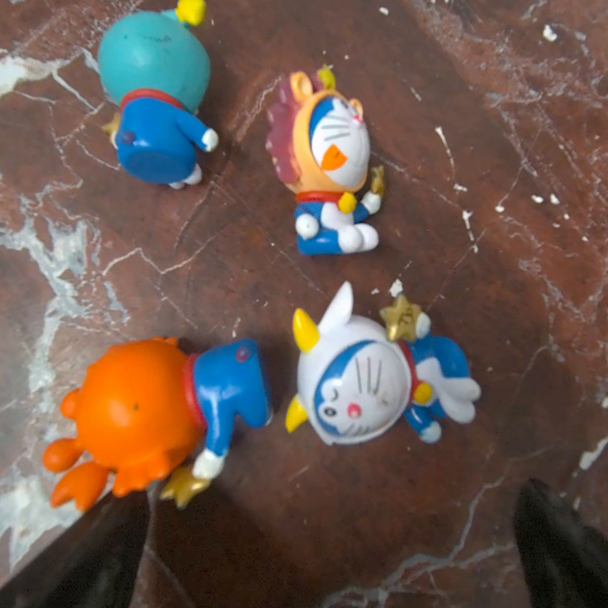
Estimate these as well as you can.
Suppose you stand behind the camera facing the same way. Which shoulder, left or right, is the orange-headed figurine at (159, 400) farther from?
right
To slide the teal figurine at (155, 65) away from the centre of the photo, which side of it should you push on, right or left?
right
